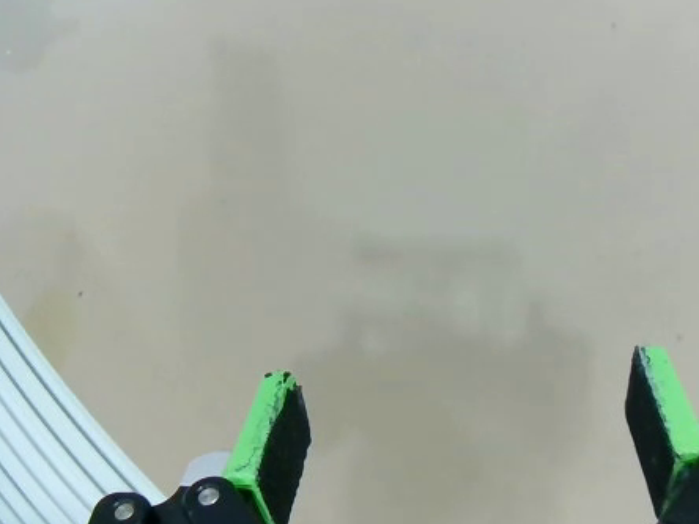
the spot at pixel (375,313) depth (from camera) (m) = 0.31
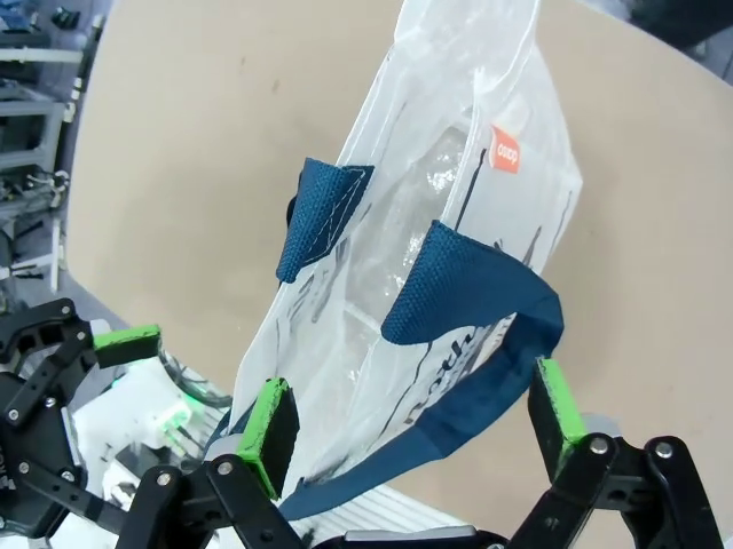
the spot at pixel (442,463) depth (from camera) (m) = 0.44
